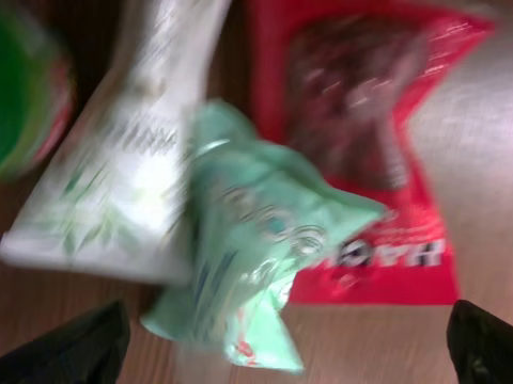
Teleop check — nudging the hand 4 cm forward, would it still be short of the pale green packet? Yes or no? yes
